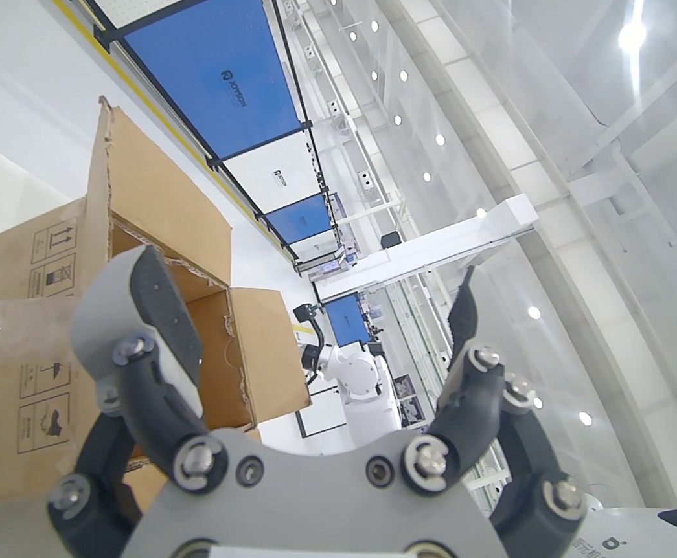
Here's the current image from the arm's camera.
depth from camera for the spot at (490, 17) In camera coordinates, the spot at (490, 17) has a depth of 4.143 metres.
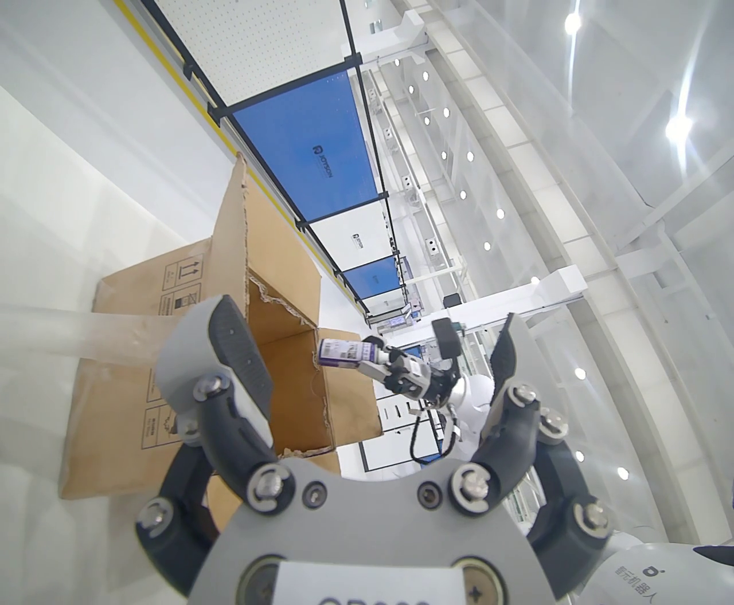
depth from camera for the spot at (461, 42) In camera coordinates, the spot at (461, 42) has a depth of 5.361 metres.
